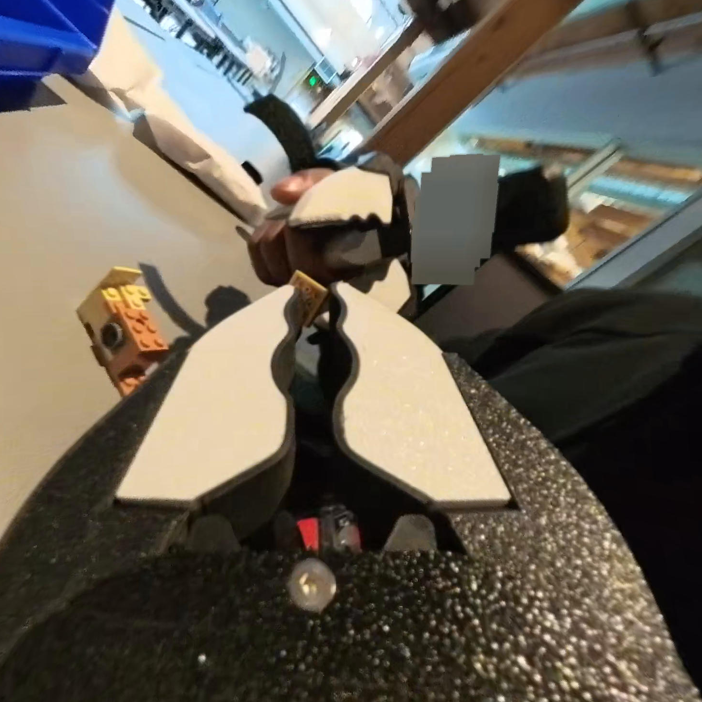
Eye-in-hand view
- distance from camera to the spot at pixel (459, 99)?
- 145.4 centimetres.
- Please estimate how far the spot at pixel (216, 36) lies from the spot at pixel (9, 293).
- 595.1 centimetres.
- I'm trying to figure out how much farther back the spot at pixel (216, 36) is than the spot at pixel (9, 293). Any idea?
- 421.4 centimetres.
